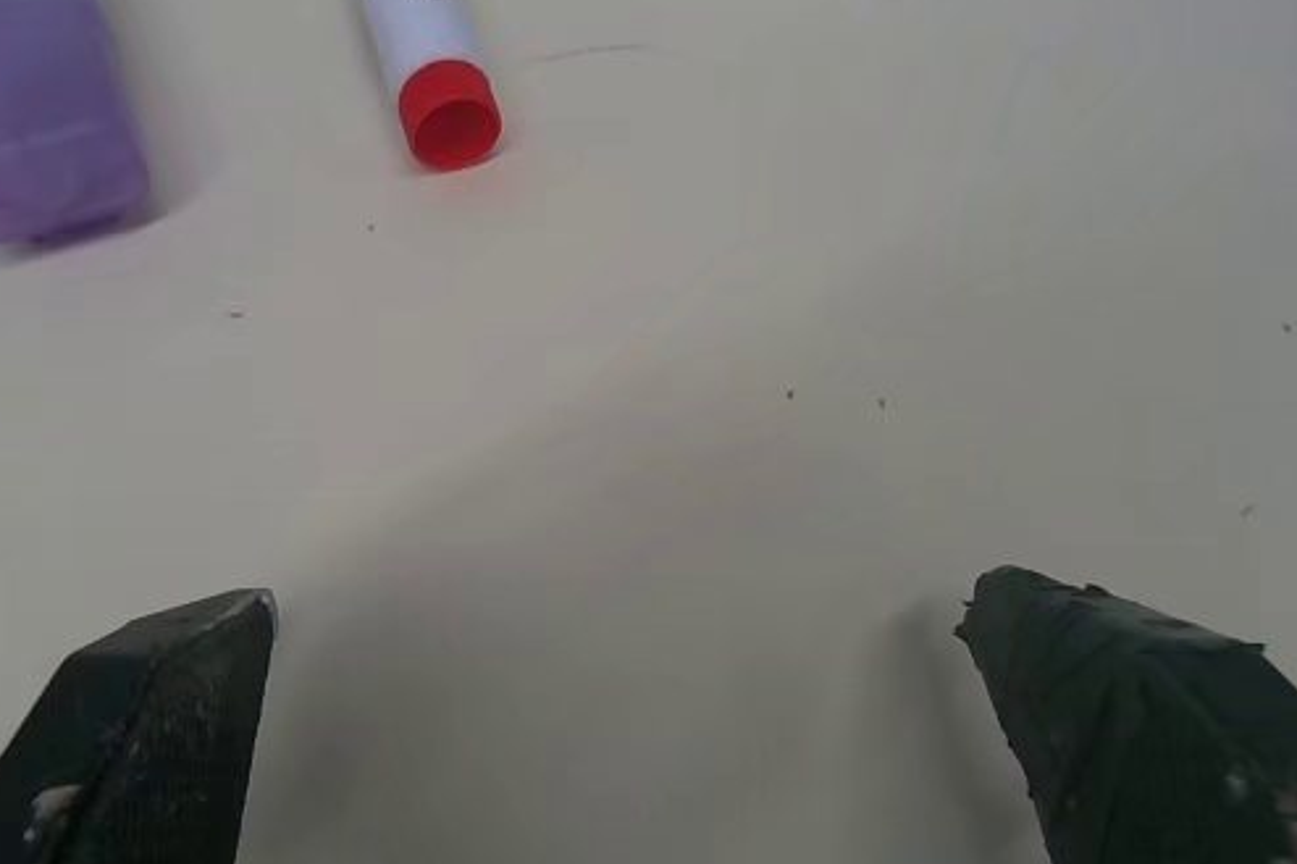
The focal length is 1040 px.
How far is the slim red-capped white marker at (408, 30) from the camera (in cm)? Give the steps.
Real size ~ 1.4 cm
Opposite edges: (375, 41), (465, 12)
Apparent size = sqrt((465 - 375)**2 + (41 - 12)**2) = 95 px
Depth = focal length * real size / apparent size = 1040 * 1.4 / 95 = 15.3 cm
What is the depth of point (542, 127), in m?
0.156
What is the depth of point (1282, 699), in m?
0.069
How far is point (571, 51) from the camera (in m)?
0.162
